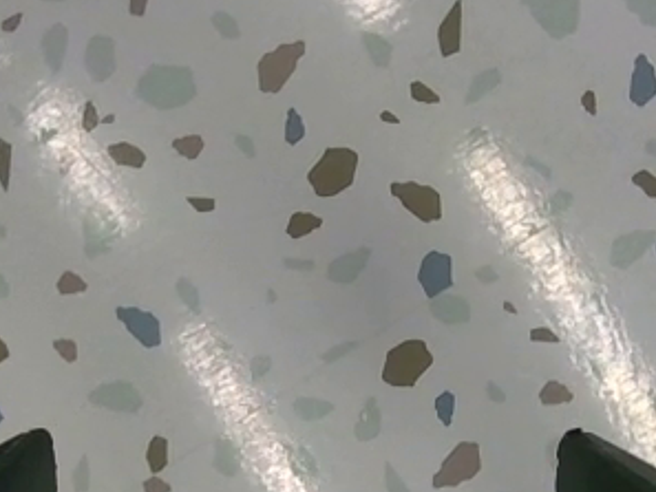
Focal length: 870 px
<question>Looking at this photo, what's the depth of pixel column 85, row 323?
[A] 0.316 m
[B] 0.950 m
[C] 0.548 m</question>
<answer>[A]</answer>
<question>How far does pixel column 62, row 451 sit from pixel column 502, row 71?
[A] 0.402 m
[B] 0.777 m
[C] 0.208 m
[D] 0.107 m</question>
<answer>[C]</answer>
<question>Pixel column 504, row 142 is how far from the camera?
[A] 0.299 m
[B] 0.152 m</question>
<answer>[A]</answer>
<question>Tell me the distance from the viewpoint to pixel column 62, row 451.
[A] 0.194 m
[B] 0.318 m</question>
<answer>[B]</answer>
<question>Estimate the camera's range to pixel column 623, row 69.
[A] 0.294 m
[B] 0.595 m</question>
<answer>[A]</answer>
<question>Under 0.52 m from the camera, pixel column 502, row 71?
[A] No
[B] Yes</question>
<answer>[B]</answer>
